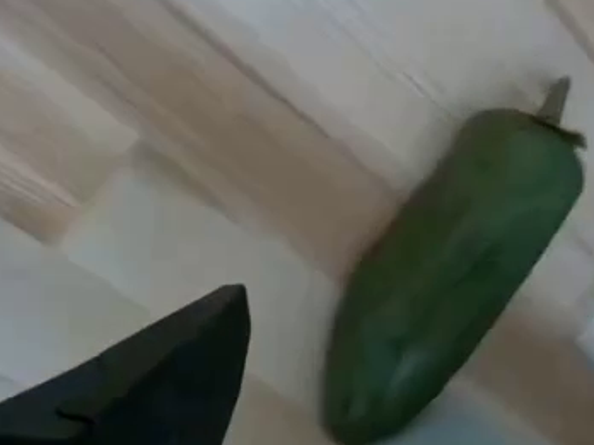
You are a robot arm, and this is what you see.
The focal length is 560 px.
How far is pixel (292, 213) from me, looking through this camera?
0.177 m

Report the depth value at the short stem @ (555, 101).
0.170 m

What distance separates the short stem @ (555, 101) from pixel (198, 324)?
0.140 m

For this image, determine the depth of pixel (379, 202).
0.179 m

What distance separates pixel (231, 152) from the camera?
0.170 m

Which sits in front relative to the camera, pixel (181, 225) or pixel (198, 324)?
Pixel (198, 324)

From where this photo was taken, how far away is pixel (304, 413)?
0.199 m

